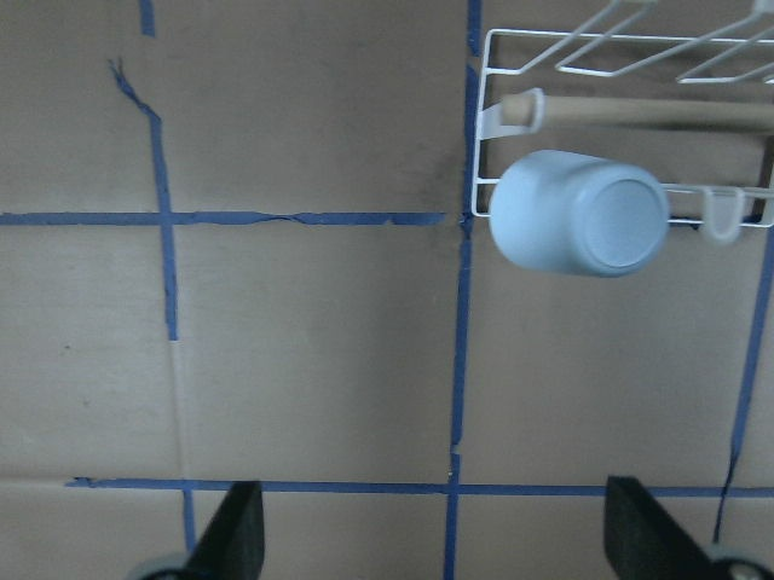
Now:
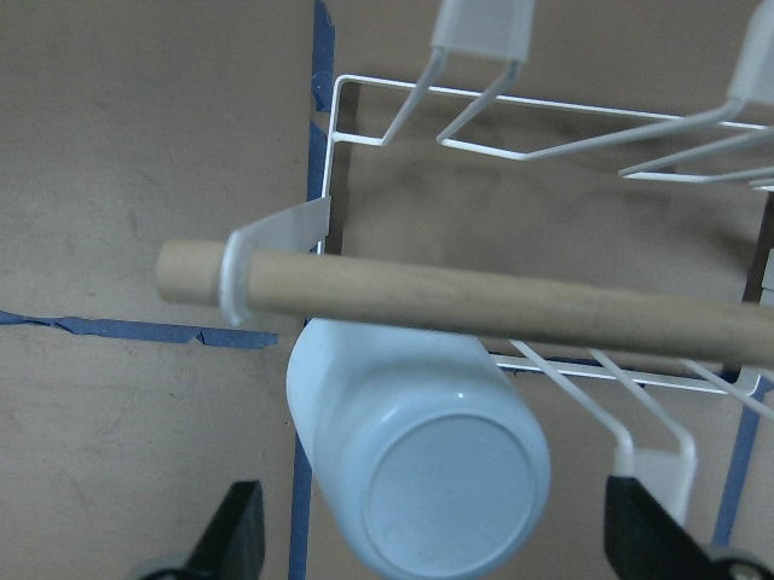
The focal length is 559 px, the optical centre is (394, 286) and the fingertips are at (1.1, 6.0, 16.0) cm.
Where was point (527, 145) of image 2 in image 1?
[612, 67]
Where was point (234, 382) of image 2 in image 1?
[415, 249]
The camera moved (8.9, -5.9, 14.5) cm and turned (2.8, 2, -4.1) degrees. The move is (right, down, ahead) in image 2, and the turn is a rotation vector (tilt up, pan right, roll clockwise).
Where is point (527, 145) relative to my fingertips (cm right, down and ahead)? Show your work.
Match in image 1: (612, 67)
Lens distortion: small
Corrected for the turn = (612, 67) rotated by (-2.8, -2, 4.1) degrees = (600, 115)
Disparity in x = 600 - 527 = 73 px
Pixels from centre = 600 - 394 = 206 px
Depth = (focal length · move right - pixels from centre · move ahead) / disparity = (559 · 8.9 - 206 · 14.5) / 73 = (4975.1 - 2987) / 73 = 1988.1 / 73 = 27.2 cm
Right of the camera = (x - centre x) · depth / focal length = (527 - 394) · 27.2 / 559 = 6.5 cm
Down from the camera = (y - centre y) · depth / focal length = (145 - 286) · 27.2 / 559 = -6.9 cm
Offset = (right, down, depth) - fingertips = (6.5, -6.9, 27.2) - (1.1, 6.0, 16.0) = (5.4, -12.9, 11.2) cm
Is that point where the fingertips would close? no
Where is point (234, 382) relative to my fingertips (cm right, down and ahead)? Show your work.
Match in image 1: (415, 249)
Lens distortion: small
Corrected for the turn = (415, 249) rotated by (-2.8, -2, 4.1) degrees = (397, 277)
Disparity in x = 397 - 234 = 163 px
Pixels from centre = 397 - 394 = 3 px
Depth = (focal length · move right - pixels from centre · move ahead) / disparity = (559 · 8.9 - 3 · 14.5) / 163 = (4975.1 - 43.5) / 163 = 4931.6 / 163 = 30.3 cm
Right of the camera = (x - centre x) · depth / focal length = (234 - 394) · 30.3 / 559 = -8.7 cm
Down from the camera = (y - centre y) · depth / focal length = (382 - 286) · 30.3 / 559 = 5.2 cm
Offset = (right, down, depth) - fingertips = (-8.7, 5.2, 30.3) - (1.1, 6.0, 16.0) = (-9.8, -0.8, 14.3) cm
Is that point where the fingertips would close? no
